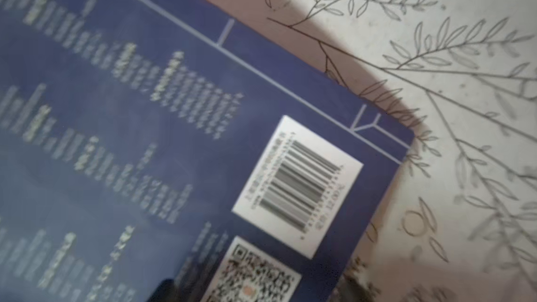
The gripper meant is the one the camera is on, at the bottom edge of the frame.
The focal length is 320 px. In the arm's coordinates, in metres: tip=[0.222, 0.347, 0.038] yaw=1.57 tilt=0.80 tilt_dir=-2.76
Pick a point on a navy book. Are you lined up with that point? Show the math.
Navy book: pixel (74, 140)
Spot straight below the gripper: (258, 297)
Error right in the image: about -0.047 m
Error up in the image: about 0.044 m
Image right, in the arm's axes = (cos(yaw), sin(yaw)) = (cos(1.57), sin(1.57)) = (0.001, 1.000)
Image up, in the arm's axes = (-sin(yaw), cos(yaw)) = (-1.000, 0.001)
Move = error right * image right + error up * image up = -0.047 * (0.001, 1.000) + 0.044 * (-1.000, 0.001) = (-0.044, -0.047) m
Target = tip + move = (0.222, 0.347) + (-0.044, -0.047) = (0.178, 0.300) m
Length of the move = sqrt((-0.044)^2 + (-0.047)^2) = 0.064 m
Lined up (within 0.02 m)? 0.064 >= 0.02, so no
